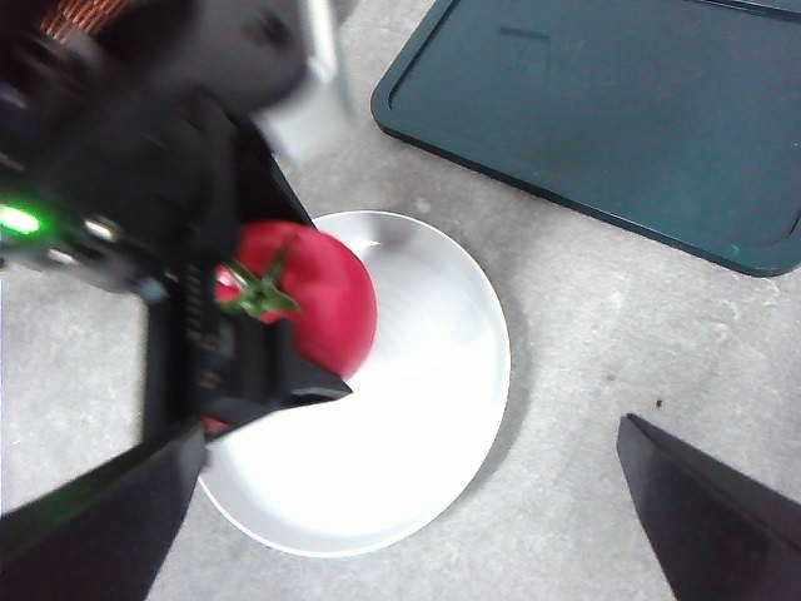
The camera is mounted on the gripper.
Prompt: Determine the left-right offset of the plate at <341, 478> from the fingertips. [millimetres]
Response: left: 37 millimetres

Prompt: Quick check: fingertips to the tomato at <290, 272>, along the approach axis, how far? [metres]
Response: 0.083 metres

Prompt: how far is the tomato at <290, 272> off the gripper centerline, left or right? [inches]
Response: left: 1.7 inches

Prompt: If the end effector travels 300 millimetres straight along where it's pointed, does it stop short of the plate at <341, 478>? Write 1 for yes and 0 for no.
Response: 0

